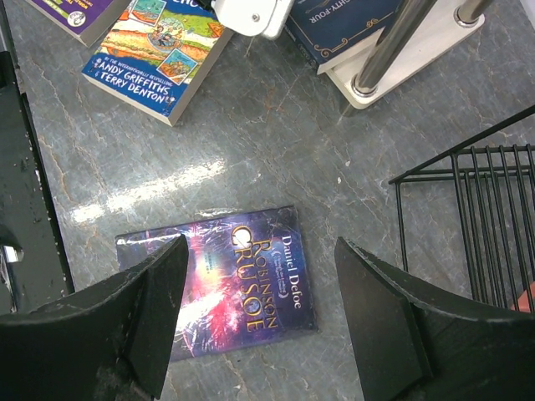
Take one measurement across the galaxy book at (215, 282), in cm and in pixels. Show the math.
True size ~ 15.2 cm
Endpoints: (203, 219), (229, 350)
Apparent size = sqrt((229 - 203)**2 + (350 - 219)**2) = 134 px
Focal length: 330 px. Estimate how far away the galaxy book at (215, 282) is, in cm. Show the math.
Depth = focal length * true size / apparent size = 330 * 15.2 / 134 = 37.4 cm
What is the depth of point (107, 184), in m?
0.410
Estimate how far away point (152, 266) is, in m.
0.107
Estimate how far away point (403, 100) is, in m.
0.443
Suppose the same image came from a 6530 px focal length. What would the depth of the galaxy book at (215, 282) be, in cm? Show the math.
Depth = focal length * true size / apparent size = 6530 * 15.2 / 134 = 740.7 cm
